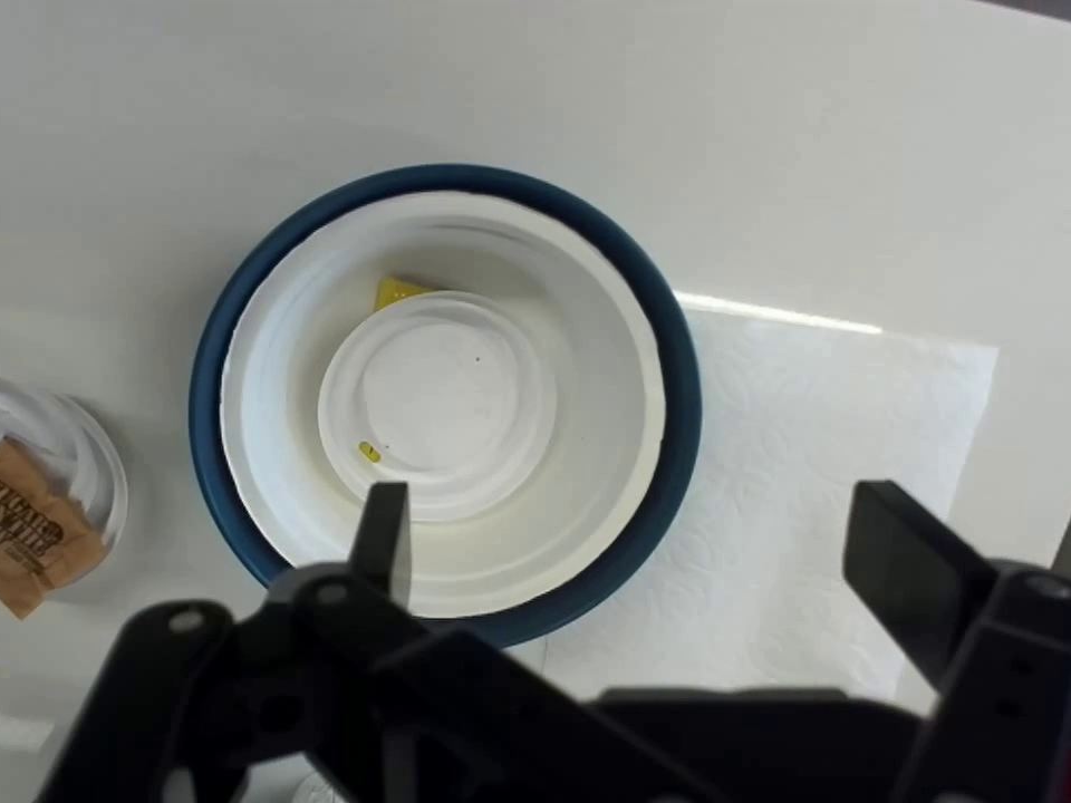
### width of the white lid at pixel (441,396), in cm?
The white lid at pixel (441,396): about 9.4 cm.

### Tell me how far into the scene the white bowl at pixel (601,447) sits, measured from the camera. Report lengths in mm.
It's about 316 mm away.

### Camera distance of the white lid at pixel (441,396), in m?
0.338 m, roughly.

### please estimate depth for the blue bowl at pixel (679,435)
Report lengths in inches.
Somewhere near 11.7 in.

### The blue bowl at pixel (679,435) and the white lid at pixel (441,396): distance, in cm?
Looks like 9.9 cm.

